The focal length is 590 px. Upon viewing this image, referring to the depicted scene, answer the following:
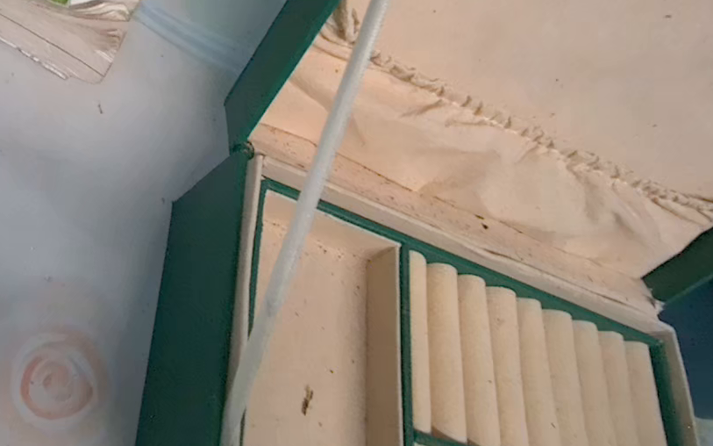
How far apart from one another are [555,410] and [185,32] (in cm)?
21.5

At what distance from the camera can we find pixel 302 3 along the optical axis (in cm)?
20.0

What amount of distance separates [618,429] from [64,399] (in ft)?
0.731

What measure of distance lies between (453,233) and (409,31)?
8.2 centimetres

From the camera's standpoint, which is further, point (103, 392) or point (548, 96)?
point (548, 96)

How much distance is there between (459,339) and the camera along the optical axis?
0.807ft

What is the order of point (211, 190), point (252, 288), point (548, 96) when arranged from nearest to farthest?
point (252, 288) → point (211, 190) → point (548, 96)

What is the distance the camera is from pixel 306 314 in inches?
8.67

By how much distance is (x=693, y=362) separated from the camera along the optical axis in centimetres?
40.4

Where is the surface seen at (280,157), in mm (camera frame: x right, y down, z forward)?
(-28, -22, 215)

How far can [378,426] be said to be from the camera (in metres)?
0.217

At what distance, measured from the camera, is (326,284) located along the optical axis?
9.03 inches

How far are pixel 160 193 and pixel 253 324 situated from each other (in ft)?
0.288

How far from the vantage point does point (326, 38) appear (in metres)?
0.199

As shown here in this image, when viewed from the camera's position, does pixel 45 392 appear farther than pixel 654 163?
No

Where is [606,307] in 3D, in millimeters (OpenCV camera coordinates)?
(98, 32, 306)

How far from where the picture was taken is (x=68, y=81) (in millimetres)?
225

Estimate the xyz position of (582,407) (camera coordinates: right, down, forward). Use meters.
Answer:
(0.082, 0.067, 0.285)

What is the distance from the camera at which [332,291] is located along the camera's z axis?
0.230m

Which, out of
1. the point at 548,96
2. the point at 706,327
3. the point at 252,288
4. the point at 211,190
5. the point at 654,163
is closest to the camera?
the point at 252,288

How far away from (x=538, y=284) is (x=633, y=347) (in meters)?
0.059

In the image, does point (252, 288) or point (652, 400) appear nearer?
point (252, 288)

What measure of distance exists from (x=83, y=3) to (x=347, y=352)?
0.509 feet
